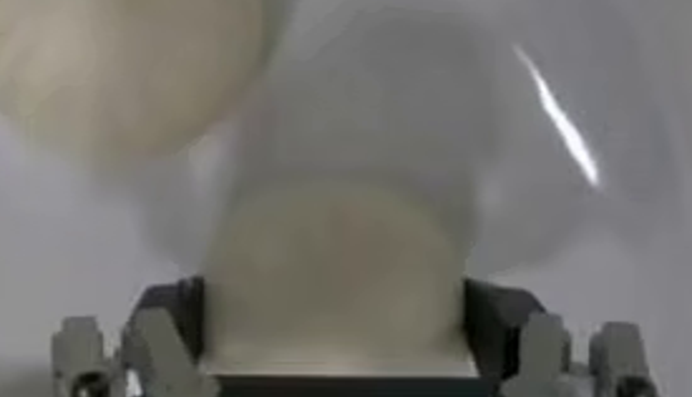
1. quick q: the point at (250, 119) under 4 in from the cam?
no
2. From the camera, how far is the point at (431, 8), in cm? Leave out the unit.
24.2
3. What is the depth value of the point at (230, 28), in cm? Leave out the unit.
23.1
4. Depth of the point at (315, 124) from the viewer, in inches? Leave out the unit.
9.5
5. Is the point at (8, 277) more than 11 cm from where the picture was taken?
yes
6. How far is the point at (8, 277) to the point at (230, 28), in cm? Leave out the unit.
9.6
